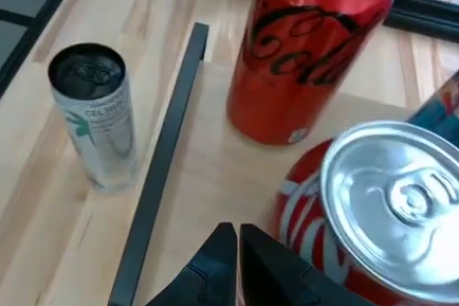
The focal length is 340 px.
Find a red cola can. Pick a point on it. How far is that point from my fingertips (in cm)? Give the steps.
Where the fingertips would meet: pixel (244, 241), depth: about 10.9 cm
Red cola can: pixel (309, 30), depth: about 15.6 cm
Forward = object depth - fingertip depth = 15.6 - 10.9 = 4.7 cm
Right of the fingertips: about 3.4 cm
Down from the fingertips: about -8.8 cm
Straight-line distance = sqrt(forward^2 + right^2 + down^2) = sqrt(4.7^2 + 3.4^2 + (-8.8)^2) = 10.5 cm
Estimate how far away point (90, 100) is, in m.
0.24
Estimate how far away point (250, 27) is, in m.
0.18
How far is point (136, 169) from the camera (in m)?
0.37
